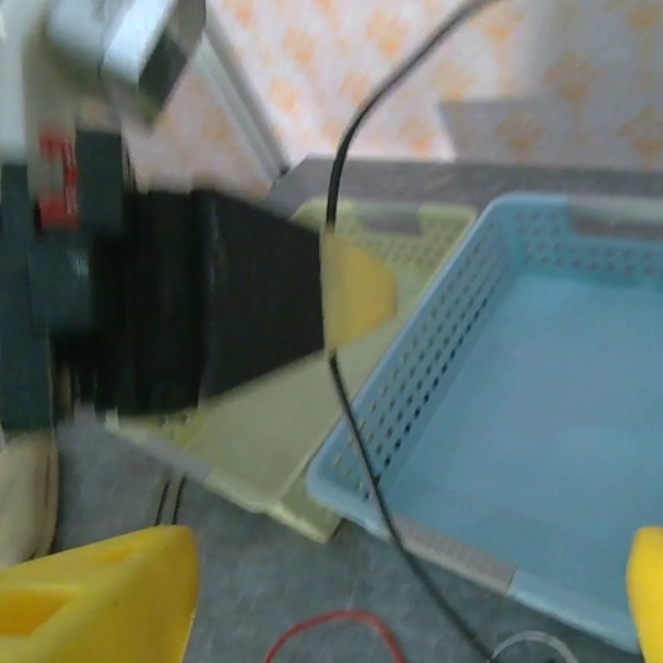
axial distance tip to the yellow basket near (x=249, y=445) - 33.5 cm
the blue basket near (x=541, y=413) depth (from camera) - 42.1 cm
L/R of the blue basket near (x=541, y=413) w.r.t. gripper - right
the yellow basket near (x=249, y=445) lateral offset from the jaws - left by 14.2 cm
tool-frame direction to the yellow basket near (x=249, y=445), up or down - down
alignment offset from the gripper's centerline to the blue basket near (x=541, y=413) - right by 9.5 cm and down by 16.1 cm
